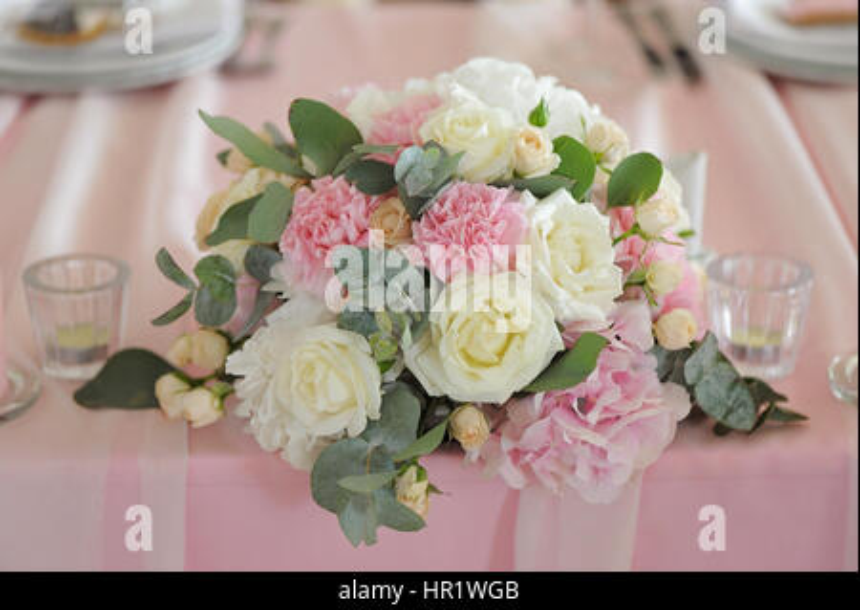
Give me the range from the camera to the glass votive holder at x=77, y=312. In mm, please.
It's roughly 1120 mm from the lens.
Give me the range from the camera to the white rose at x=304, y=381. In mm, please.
It's roughly 981 mm from the lens.
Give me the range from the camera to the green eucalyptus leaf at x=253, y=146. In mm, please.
It's roughly 1081 mm from the lens.
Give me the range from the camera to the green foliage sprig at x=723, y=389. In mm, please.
It's roughly 1047 mm from the lens.
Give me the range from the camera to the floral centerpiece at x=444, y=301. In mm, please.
It's roughly 966 mm from the lens.
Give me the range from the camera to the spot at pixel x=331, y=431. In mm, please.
It's roughly 984 mm from the lens.
